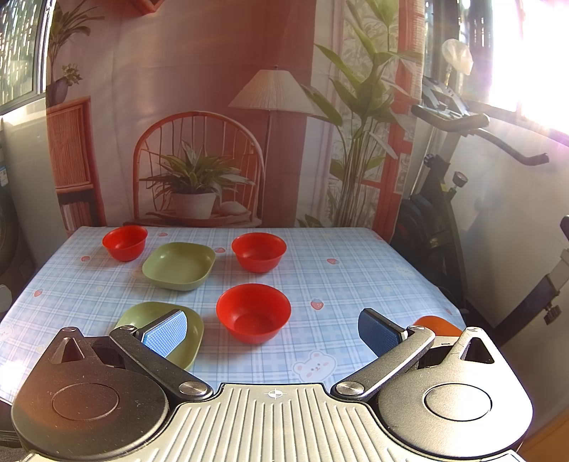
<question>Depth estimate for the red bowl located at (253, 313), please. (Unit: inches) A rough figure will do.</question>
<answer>That's 18 in.</answer>
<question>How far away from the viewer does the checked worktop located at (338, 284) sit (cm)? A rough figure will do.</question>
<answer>Estimated at 55 cm.</answer>
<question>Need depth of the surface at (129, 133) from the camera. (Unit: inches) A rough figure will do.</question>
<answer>Depth: 26 in.</answer>
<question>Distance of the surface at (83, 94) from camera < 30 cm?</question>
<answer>Nope</answer>
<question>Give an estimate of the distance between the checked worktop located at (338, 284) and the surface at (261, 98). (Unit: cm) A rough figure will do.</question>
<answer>Around 54 cm, point to point.</answer>
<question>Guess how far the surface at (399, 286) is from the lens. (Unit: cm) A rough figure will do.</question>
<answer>It's roughly 56 cm from the lens.</answer>
